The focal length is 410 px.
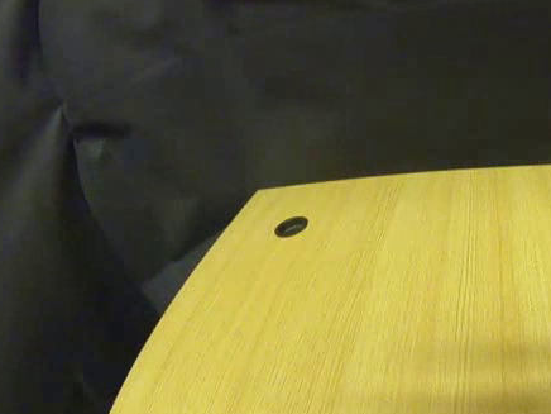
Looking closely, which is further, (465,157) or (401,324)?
(465,157)

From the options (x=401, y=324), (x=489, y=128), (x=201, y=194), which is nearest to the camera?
(x=401, y=324)

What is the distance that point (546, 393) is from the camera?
0.640ft

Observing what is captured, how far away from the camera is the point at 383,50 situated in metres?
0.457

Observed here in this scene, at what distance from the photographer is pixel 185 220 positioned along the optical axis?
2.712 ft

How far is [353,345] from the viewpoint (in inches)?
12.59

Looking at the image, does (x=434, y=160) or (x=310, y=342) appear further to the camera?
(x=434, y=160)

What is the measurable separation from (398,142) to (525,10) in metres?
0.255

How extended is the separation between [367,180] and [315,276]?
21.6 cm

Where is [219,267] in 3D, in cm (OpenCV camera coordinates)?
(-7.7, 8.3, 52.5)

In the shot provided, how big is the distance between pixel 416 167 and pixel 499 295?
28.7 cm

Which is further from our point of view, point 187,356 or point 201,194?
point 201,194

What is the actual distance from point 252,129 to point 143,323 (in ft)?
1.669

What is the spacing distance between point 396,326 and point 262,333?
0.444ft

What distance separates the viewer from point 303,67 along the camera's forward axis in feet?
1.721

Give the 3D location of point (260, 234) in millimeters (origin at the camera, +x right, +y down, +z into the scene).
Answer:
(-20, 41, 556)

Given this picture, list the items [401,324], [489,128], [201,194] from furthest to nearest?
[201,194], [489,128], [401,324]

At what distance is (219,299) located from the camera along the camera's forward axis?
1.516 feet

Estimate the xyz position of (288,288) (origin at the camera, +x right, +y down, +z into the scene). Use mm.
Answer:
(12, 95, 428)

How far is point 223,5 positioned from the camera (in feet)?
1.713

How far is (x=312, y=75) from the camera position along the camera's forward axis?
1.718 feet

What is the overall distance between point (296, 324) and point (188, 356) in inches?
5.04

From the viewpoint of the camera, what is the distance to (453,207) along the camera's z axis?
43.5 cm
